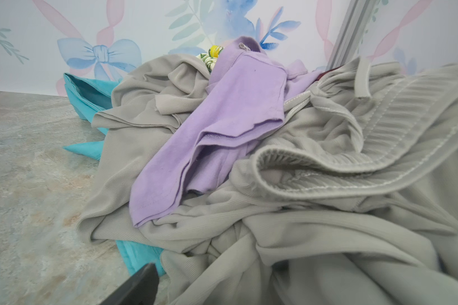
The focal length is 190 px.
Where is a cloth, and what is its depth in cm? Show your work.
Position in the image: (240, 113)
Endpoints: (158, 218), (271, 61)
Size in the image = √((271 - 158)² + (218 - 61)²) = 193 px
Physical size ≈ 20.7 cm
Depth = focal length · physical size / size in the image = 190 · 20.7 / 193 = 20.4 cm
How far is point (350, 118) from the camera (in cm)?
13.3
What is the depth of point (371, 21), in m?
0.384
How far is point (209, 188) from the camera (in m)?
0.171
